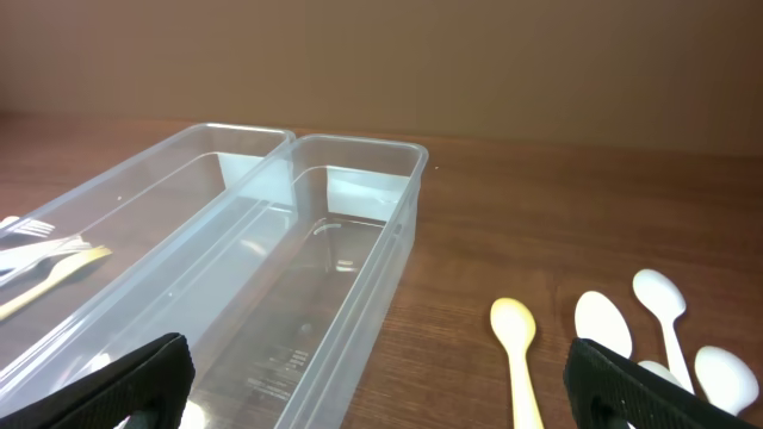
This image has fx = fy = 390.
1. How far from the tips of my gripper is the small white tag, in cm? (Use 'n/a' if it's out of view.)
n/a
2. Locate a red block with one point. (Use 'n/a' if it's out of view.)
n/a
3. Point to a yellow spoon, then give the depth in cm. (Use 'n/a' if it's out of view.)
[515, 340], 28.8 centimetres
